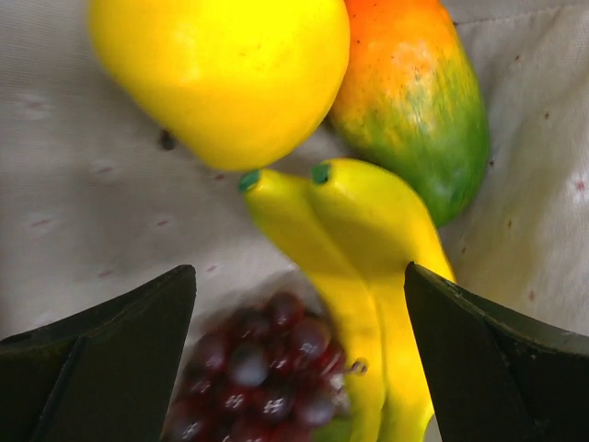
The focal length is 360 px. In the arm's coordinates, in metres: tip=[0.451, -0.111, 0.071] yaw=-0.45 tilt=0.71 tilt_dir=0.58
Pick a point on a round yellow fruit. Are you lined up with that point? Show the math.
Round yellow fruit: pixel (221, 74)
Going straight down, the gripper lands at: (290, 262)
Offset right in the picture ≈ -0.033 m
Offset up in the picture ≈ 0.071 m
Picture right, in the arm's axes = (cos(yaw), sin(yaw)) = (cos(-0.45), sin(-0.45)) = (0.900, -0.435)
Picture up, in the arm's axes = (-sin(yaw), cos(yaw)) = (0.435, 0.900)
Move = offset right * picture right + offset up * picture up = -0.033 * (0.900, -0.435) + 0.071 * (0.435, 0.900) = (0.001, 0.078) m
Goal = tip + move = (0.451, -0.111) + (0.001, 0.078) = (0.452, -0.033) m
Length of the move = sqrt(0.001^2 + 0.078^2) = 0.078 m
Lined up (within 0.02 m)? 0.078 >= 0.02, so no
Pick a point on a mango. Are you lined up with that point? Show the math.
Mango: pixel (414, 101)
Going straight down, the gripper lands at: (290, 262)
Offset right in the picture ≈ 0.042 m
Offset up in the picture ≈ 0.066 m
Picture right, in the arm's axes = (cos(yaw), sin(yaw)) = (cos(-0.45), sin(-0.45)) = (0.900, -0.435)
Picture up, in the arm's axes = (-sin(yaw), cos(yaw)) = (0.435, 0.900)
Move = offset right * picture right + offset up * picture up = 0.042 * (0.900, -0.435) + 0.066 * (0.435, 0.900) = (0.067, 0.041) m
Goal = tip + move = (0.451, -0.111) + (0.067, 0.041) = (0.518, -0.070) m
Length of the move = sqrt(0.067^2 + 0.041^2) = 0.079 m
Lined up (within 0.02 m)? 0.079 >= 0.02, so no
